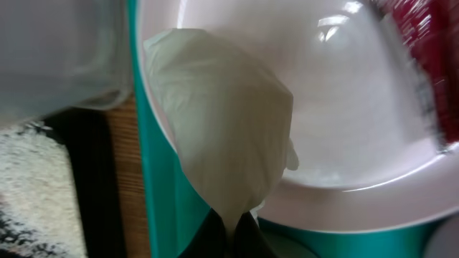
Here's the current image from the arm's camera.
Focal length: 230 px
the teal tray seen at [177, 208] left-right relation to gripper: left
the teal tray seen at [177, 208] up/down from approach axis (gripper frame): 6 cm down
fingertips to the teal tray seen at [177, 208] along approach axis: 6 cm
